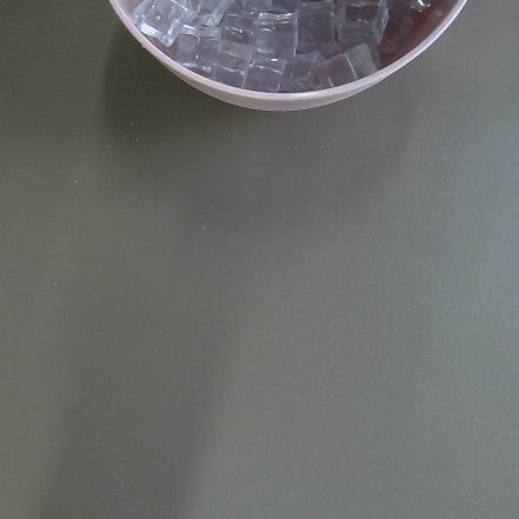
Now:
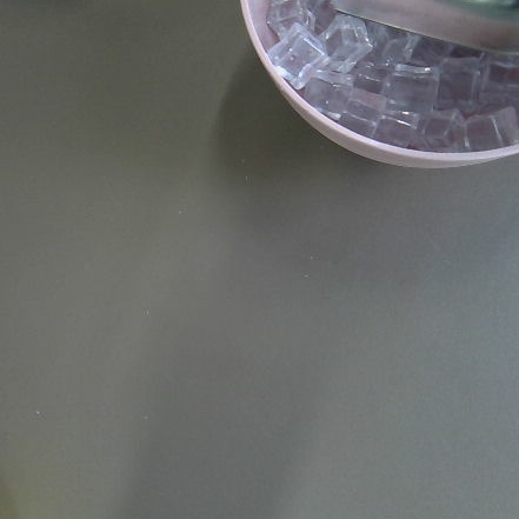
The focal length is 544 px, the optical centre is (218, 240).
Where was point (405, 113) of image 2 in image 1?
[272, 60]
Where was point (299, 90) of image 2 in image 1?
[168, 47]
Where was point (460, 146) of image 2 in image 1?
[324, 85]
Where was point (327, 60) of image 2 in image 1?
[192, 15]
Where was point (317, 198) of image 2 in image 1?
[206, 152]
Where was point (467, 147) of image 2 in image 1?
[330, 85]
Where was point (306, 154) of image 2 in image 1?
[192, 111]
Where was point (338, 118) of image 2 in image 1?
[210, 71]
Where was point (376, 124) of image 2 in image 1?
[244, 73]
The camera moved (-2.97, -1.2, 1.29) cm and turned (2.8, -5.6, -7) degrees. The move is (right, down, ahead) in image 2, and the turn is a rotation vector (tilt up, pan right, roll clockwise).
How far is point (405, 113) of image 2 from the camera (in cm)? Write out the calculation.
Match in image 1: (272, 60)
Lens distortion: small
Corrected for the turn = (272, 60) rotated by (-2.8, 5.6, 7) degrees = (345, 97)
Shift in x = 345 - 405 = -60 px
Pixels from centre = 345 - 218 = 127 px
Depth = (focal length * move right - pixels from centre * move ahead) / shift = (544 * (-2.97) - 127 * 1.29) / (-60) = (-1615.68 - 163.83) / (-60) = -1779.51 / (-60) = 29.7 cm
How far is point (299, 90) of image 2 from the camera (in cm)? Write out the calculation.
Match in image 1: (168, 47)
Lens distortion: small
Corrected for the turn = (168, 47) rotated by (-2.8, 5.6, 7) degrees = (243, 75)
Shift in x = 243 - 299 = -56 px
Pixels from centre = 243 - 218 = 25 px
Depth = (focal length * move right - pixels from centre * move ahead) / shift = (544 * (-2.97) - 25 * 1.29) / (-56) = (-1615.68 - 32.25) / (-56) = -1647.93 / (-56) = 29.4 cm
